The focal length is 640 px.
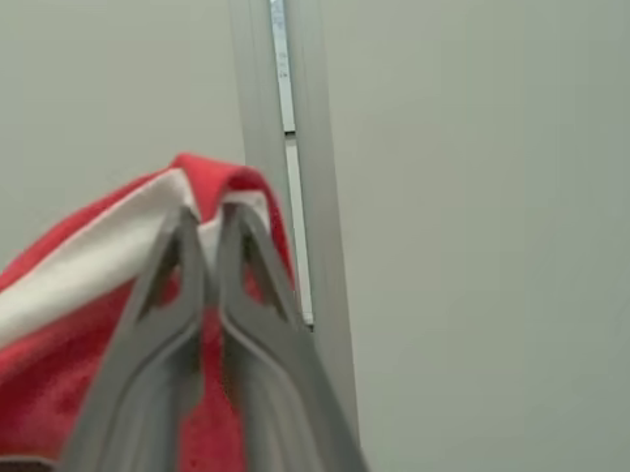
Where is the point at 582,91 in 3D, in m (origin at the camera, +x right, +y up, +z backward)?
(0.214, 0.118, -0.561)

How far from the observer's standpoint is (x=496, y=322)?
59.3cm

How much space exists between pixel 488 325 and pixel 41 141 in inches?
17.35

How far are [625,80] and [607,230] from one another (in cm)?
12.1

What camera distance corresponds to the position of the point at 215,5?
0.560 m

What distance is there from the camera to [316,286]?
604 millimetres

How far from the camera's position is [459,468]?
61.0 centimetres

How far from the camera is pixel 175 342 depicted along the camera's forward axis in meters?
0.078

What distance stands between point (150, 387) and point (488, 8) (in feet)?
1.815

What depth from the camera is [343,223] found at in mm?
596

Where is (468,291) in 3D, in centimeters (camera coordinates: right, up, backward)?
(12.8, -4.6, -59.2)

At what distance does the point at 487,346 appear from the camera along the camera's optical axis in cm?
59.6

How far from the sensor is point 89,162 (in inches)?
23.28

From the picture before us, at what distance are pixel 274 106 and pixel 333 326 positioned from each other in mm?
206

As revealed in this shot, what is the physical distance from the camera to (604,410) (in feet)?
1.939

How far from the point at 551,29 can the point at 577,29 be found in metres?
0.019

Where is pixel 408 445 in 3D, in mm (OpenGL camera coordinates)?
(79, -183, -613)
